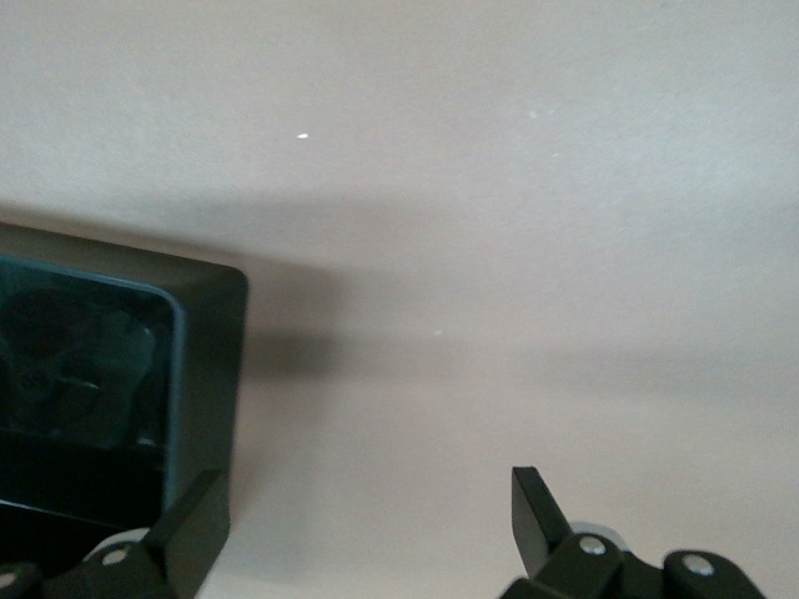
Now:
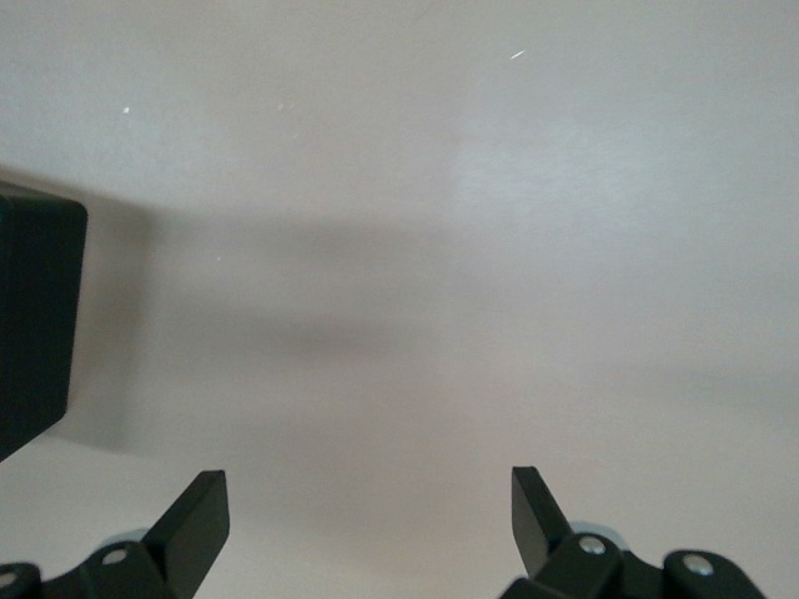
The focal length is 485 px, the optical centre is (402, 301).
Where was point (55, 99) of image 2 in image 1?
[201, 132]
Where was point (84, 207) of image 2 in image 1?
[243, 274]
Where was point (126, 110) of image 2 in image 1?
[303, 136]
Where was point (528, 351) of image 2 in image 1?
out of view
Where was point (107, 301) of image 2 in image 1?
[279, 393]
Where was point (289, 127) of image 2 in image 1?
[537, 143]
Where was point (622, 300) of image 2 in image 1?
out of view
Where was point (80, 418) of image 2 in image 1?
[246, 540]
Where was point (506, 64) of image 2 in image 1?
out of view
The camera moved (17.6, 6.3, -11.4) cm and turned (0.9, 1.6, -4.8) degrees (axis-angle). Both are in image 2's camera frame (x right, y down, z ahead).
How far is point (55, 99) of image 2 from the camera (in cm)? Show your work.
Same point in image 1: (201, 132)
Lens distortion: small
Corrected for the turn = (201, 132) rotated by (-0.9, -1.6, 4.8) degrees = (201, 122)
Parallax in x = 201 − 55 = 146 px
Pixels from centre = 201 − 402 = -201 px
Depth = (focal length × move right − pixels from centre × move ahead) ÷ parallax = (485 × 17.6 − (-201) × (-11.4)) ÷ 146 = (8536 − 2291.4) ÷ 146 = 6244.6 ÷ 146 = 42.8 cm
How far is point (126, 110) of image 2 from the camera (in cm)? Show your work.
Same point in image 1: (303, 136)
Lens distortion: small
Corrected for the turn = (303, 136) rotated by (-0.9, -1.6, 4.8) degrees = (303, 135)
Parallax in x = 303 − 126 = 177 px
Pixels from centre = 303 − 402 = -99 px
Depth = (focal length × move right − pixels from centre × move ahead) ÷ parallax = (485 × 17.6 − (-99) × (-11.4)) ÷ 177 = (8536 − 1128.6) ÷ 177 = 7407.4 ÷ 177 = 41.8 cm
